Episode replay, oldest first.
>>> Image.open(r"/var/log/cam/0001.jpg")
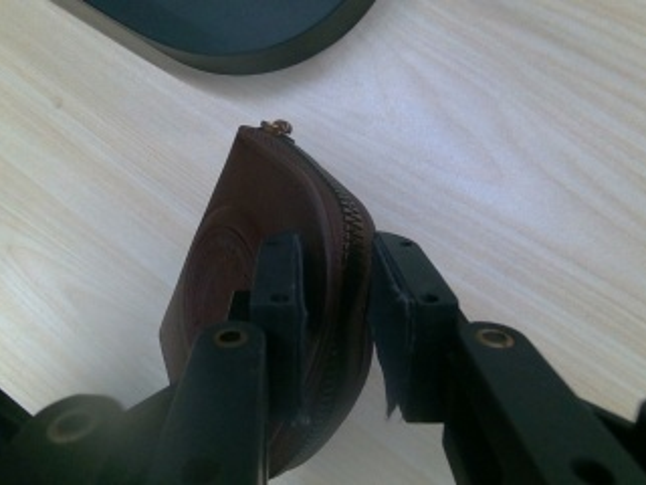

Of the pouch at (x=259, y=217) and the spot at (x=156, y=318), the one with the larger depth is the spot at (x=156, y=318).
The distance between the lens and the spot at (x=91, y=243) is 22.0 centimetres.
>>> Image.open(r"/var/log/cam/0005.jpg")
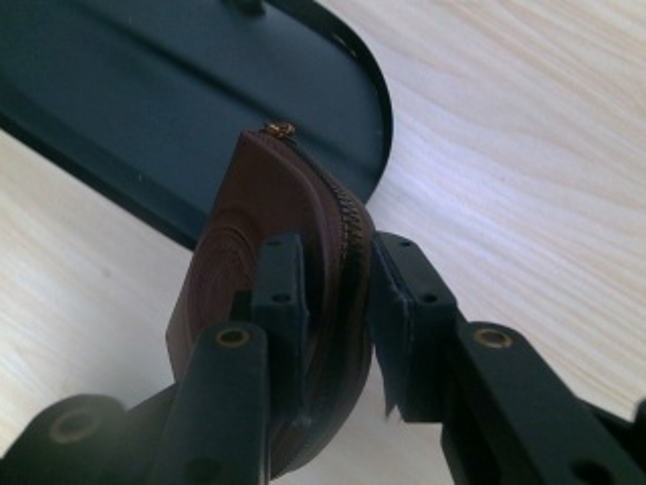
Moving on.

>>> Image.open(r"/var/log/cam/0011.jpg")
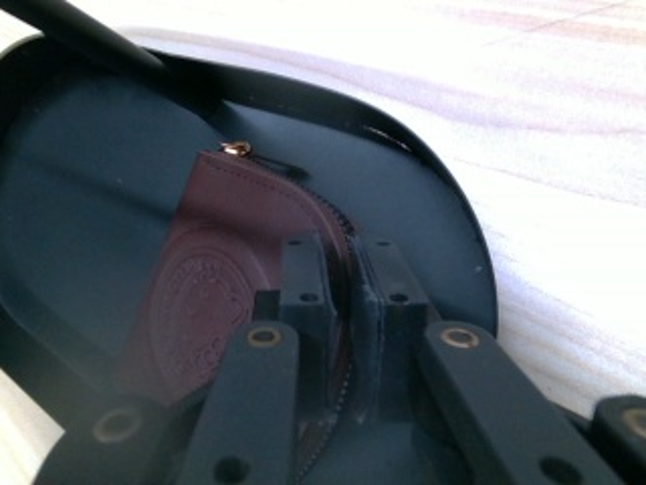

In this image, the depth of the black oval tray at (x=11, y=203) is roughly 24.7 centimetres.
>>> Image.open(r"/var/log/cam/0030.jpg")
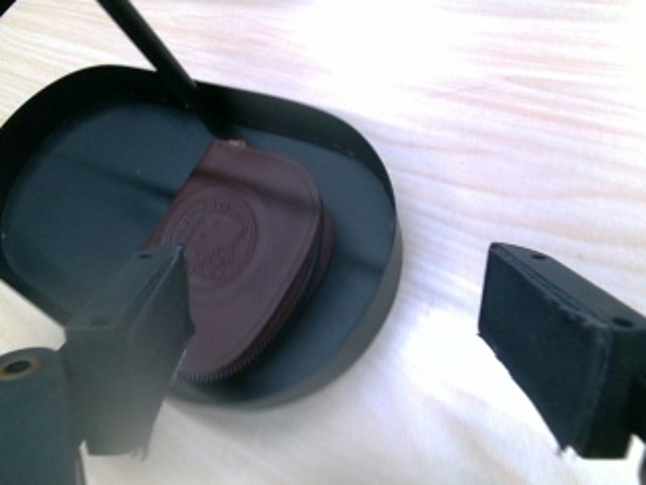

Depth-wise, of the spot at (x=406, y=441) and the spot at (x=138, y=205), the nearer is the spot at (x=406, y=441).
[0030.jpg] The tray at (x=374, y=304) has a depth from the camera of 18.0 centimetres.
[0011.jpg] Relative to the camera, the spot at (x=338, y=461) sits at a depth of 14.7 centimetres.
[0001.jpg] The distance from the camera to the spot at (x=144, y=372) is 22.2 centimetres.
